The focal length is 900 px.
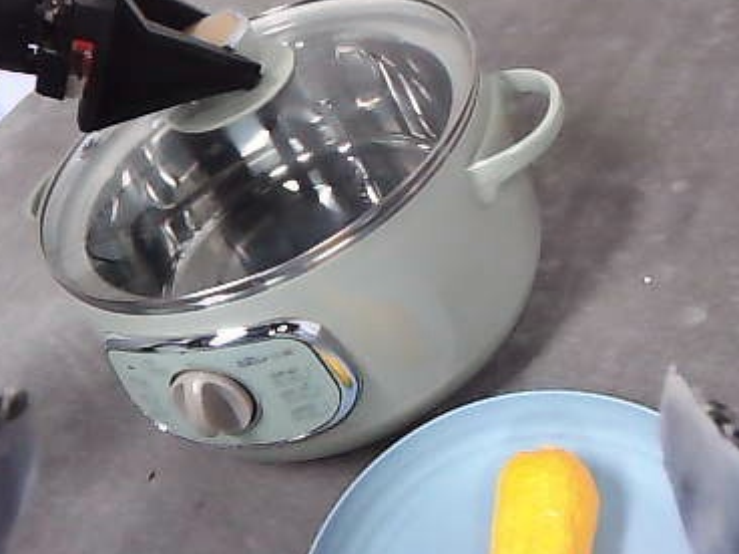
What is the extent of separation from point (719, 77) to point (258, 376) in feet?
1.162

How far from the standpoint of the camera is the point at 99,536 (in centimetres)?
48.8

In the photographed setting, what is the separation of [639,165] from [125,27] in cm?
30.7

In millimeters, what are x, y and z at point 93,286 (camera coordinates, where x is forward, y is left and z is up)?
(425, 130, -4)

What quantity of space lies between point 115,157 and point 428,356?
221 millimetres

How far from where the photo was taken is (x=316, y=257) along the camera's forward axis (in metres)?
0.370

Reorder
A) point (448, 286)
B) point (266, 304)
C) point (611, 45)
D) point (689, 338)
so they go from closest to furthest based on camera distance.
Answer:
point (266, 304) → point (448, 286) → point (689, 338) → point (611, 45)

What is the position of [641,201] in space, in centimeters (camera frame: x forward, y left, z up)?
(51.2, -15.3, 4.3)

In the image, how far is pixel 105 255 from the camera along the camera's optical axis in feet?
1.536

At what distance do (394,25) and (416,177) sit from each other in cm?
14.1

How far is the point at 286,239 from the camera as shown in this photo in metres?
0.541

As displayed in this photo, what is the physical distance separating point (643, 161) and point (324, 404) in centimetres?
25.6

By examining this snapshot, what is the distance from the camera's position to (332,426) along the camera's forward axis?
415 millimetres

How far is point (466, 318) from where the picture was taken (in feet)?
1.380

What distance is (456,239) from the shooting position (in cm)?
40.0

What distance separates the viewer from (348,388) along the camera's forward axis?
1.318 feet

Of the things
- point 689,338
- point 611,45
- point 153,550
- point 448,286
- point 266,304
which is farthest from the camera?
point 611,45

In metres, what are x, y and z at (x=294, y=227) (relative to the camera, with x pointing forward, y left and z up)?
(0.546, 0.046, 0.030)

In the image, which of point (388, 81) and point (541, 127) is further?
point (388, 81)

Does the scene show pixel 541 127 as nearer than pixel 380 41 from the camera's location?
Yes

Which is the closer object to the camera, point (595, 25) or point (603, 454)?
point (603, 454)

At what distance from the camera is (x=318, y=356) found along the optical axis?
1.274 feet

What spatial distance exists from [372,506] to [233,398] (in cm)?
8.3
